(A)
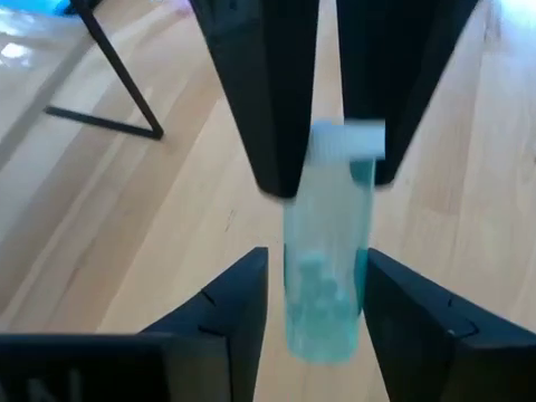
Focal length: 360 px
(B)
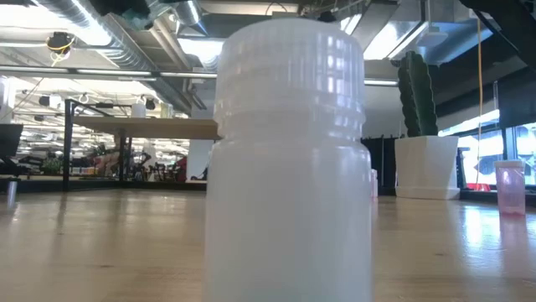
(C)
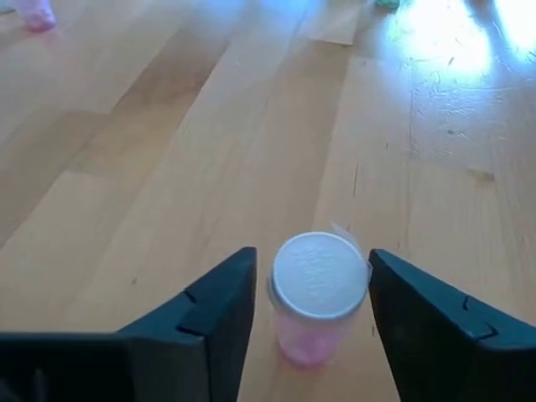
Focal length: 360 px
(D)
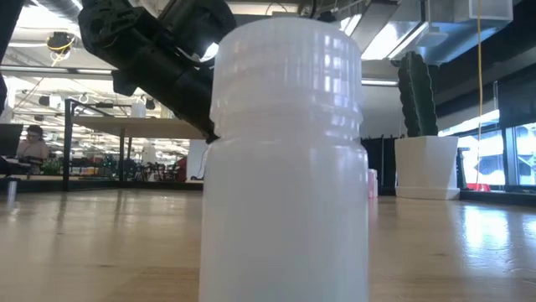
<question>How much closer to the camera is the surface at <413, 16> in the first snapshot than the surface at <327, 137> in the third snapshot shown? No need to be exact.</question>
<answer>0.14 meters</answer>
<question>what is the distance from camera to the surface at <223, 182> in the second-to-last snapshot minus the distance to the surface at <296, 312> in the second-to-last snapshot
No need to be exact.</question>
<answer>0.11 meters</answer>
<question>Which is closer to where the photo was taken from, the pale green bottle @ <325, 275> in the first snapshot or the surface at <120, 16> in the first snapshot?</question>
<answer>the pale green bottle @ <325, 275> in the first snapshot</answer>
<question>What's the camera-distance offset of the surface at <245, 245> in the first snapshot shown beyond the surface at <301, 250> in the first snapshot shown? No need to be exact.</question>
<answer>0.25 meters</answer>
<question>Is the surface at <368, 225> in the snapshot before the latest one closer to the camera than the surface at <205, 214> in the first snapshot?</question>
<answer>yes</answer>
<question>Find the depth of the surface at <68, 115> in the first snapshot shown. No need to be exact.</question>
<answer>0.44 meters</answer>
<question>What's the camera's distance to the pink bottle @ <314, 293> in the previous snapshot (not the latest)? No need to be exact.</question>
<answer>0.09 meters</answer>
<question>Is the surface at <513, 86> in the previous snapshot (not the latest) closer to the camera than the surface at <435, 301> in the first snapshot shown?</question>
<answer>no</answer>
